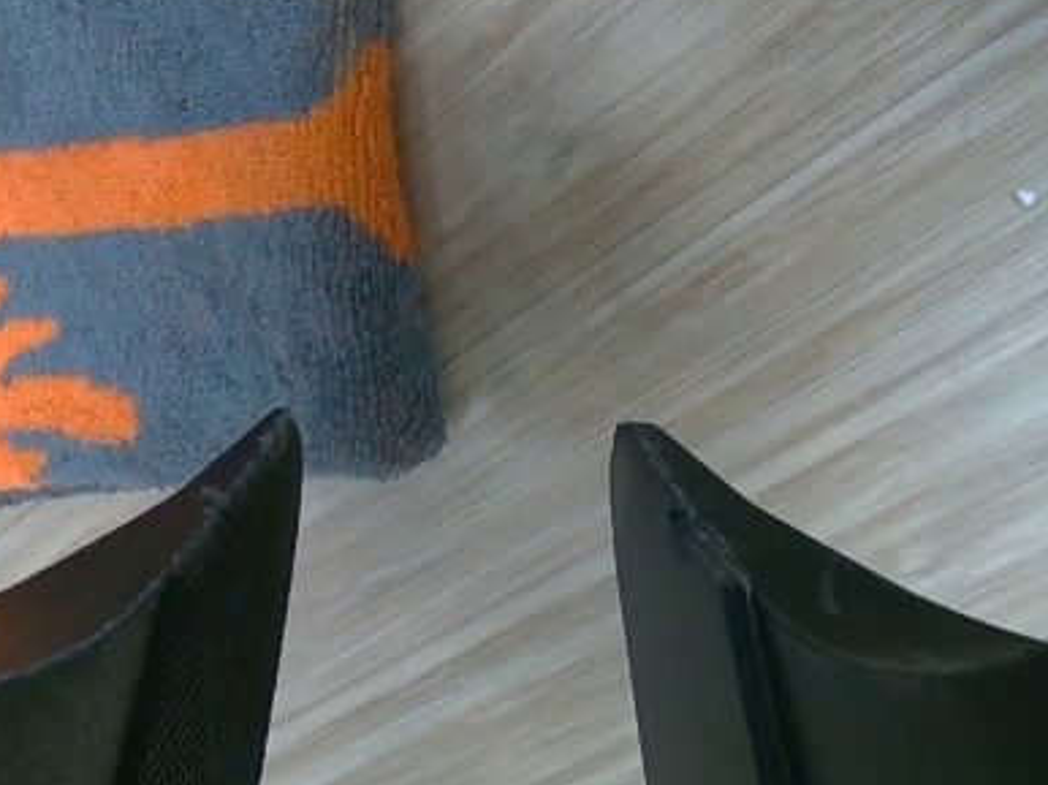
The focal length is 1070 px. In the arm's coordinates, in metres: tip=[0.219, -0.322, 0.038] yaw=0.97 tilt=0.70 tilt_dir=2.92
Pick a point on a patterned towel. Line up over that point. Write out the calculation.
Patterned towel: pixel (12, 194)
Where the gripper would land: (514, 391)
Error right in the picture: about -0.081 m
Error up in the picture: about 0.032 m
Picture right, in the arm's axes = (cos(yaw), sin(yaw)) = (cos(0.97), sin(0.97)) = (0.565, 0.825)
Picture up, in the arm's axes = (-sin(yaw), cos(yaw)) = (-0.825, 0.565)
Move = error right * picture right + error up * picture up = -0.081 * (0.565, 0.825) + 0.032 * (-0.825, 0.565) = (-0.072, -0.049) m
Target = tip + move = (0.219, -0.322) + (-0.072, -0.049) = (0.147, -0.371) m
Distance to move = sqrt((-0.072)^2 + (-0.049)^2) = 0.087 m
Lined up to begin with (within 0.02 m)? 0.087 >= 0.02, so no
